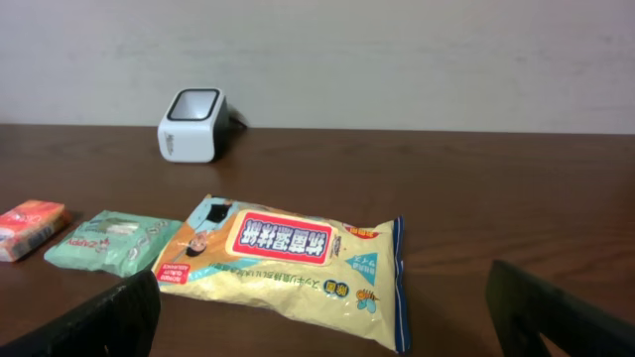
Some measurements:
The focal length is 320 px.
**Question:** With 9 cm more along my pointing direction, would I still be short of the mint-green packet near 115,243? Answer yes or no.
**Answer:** Yes.

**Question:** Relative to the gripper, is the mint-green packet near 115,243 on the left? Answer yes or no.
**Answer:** Yes.

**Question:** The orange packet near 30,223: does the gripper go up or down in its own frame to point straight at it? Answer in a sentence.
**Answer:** For pointing at the orange packet near 30,223, the required vertical shift in the tool frame is down.

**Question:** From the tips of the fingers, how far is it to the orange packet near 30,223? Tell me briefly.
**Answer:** Estimated at 39.3 cm.

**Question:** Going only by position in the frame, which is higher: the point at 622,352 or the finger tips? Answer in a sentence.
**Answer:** The finger tips are higher in the frame.

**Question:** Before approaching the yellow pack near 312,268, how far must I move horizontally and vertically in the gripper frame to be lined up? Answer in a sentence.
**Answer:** The alignment correction needed for the yellow pack near 312,268 in the gripper frame is 0.3 cm to the left and 10.0 cm down.

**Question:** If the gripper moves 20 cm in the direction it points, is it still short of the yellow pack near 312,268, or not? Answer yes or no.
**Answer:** No.

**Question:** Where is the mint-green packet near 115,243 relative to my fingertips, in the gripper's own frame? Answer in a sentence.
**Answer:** Go 19.1 cm to the left, 11.3 cm down and 17.7 cm forward.

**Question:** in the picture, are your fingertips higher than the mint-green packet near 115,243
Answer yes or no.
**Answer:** No.

